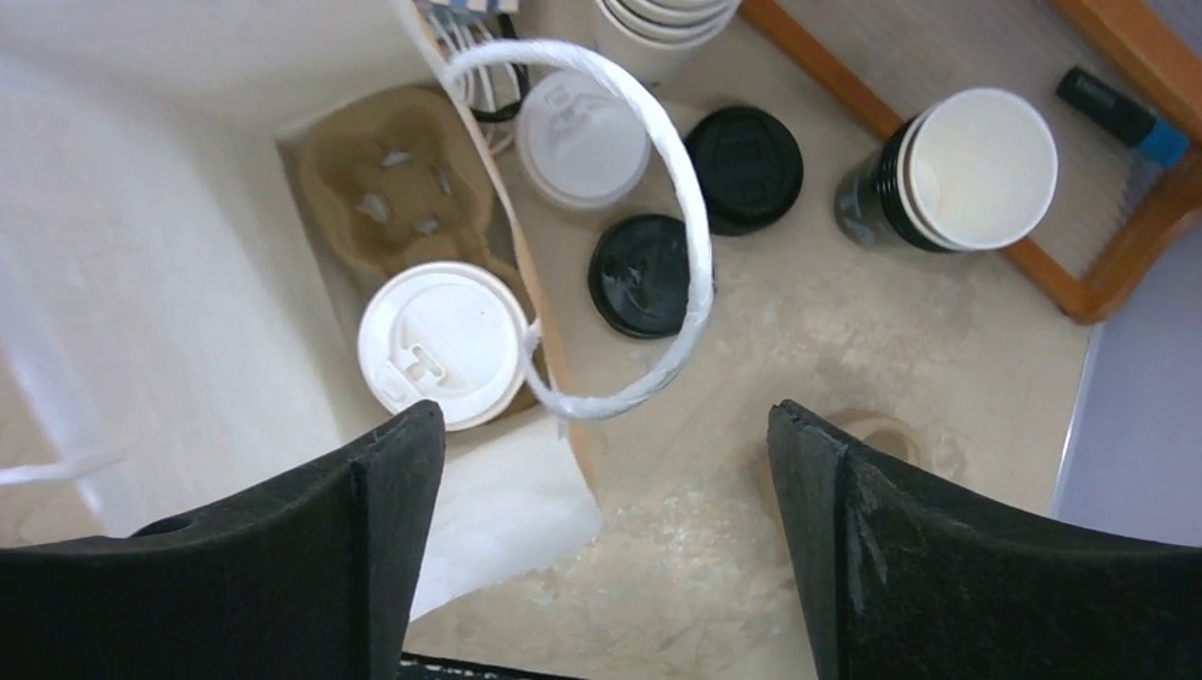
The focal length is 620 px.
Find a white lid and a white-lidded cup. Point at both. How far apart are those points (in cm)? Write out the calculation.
White lid: at (444, 318), depth: about 31.9 cm
White-lidded cup: at (648, 57), depth: about 36.0 cm
Gap across the image: about 18.9 cm
Depth gap = 36.0 - 31.9 = 4.1 cm
Total distance = sqrt(gap across the image^2 + depth gap^2) = sqrt(18.9^2 + 4.1^2) = 19.3 cm
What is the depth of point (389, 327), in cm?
31.4
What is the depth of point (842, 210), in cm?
44.2
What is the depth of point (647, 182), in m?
0.450
